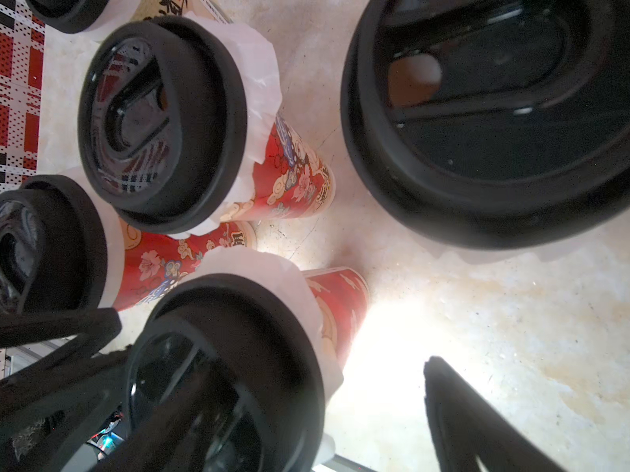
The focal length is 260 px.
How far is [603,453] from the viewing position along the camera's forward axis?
19.5 cm

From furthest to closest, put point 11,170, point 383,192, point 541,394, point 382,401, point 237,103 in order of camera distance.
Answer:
point 11,170 > point 382,401 > point 541,394 > point 237,103 > point 383,192

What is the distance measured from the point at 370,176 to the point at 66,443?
146 mm

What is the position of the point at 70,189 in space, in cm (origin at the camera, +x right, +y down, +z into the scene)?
(-13.5, -2.4, 14.7)

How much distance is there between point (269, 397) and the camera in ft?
0.277

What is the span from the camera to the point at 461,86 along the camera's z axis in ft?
0.221

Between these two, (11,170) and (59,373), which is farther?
(11,170)

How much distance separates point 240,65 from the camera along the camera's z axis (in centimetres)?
10.9

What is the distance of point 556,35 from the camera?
60 mm

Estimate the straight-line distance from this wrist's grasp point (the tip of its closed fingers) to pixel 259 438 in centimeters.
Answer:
2.5

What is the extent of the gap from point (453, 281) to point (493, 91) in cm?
19.6

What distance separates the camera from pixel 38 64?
51.3cm

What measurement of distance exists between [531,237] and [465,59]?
0.155ft

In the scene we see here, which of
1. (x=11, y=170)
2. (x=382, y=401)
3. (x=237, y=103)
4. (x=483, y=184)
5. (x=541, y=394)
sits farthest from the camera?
(x=11, y=170)

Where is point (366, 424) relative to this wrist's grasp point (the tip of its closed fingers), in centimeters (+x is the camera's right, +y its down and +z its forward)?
(4.8, 12.3, 16.4)

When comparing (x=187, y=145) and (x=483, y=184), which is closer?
(x=483, y=184)

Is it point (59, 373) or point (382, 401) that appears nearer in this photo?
point (59, 373)

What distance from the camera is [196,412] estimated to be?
0.272ft

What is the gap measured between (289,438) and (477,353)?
20.2cm

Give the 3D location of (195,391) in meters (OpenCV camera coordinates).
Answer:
(-0.037, 0.044, 0.082)

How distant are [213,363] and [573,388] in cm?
26.7

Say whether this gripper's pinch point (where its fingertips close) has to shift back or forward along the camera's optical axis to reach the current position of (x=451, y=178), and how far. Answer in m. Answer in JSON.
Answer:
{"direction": "back", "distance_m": 0.031}

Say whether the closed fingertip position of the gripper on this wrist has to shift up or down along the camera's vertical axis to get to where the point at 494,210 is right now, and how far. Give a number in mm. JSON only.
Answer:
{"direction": "up", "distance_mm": 55}

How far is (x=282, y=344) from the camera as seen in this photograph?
0.094m

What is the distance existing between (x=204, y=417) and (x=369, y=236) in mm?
201

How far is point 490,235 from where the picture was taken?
0.072 m

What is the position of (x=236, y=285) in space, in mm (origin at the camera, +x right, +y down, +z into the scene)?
(-29, 17, 99)
